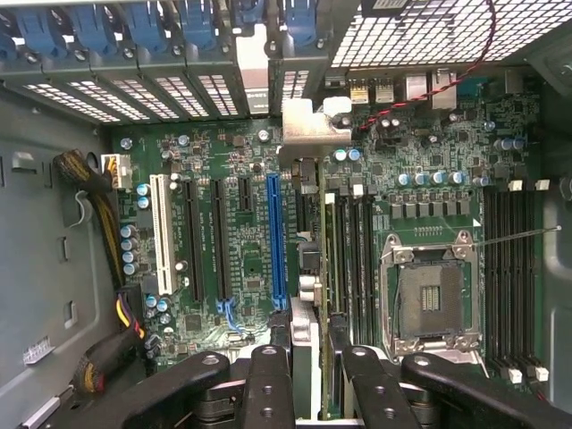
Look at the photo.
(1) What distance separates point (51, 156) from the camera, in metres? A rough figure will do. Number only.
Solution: 0.19
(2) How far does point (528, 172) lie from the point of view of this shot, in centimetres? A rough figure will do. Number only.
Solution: 27
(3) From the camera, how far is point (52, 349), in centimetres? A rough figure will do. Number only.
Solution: 18
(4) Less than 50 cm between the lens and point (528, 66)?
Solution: yes
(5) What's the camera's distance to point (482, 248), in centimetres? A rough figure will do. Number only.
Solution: 27
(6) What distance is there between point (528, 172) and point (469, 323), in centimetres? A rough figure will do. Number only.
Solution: 12
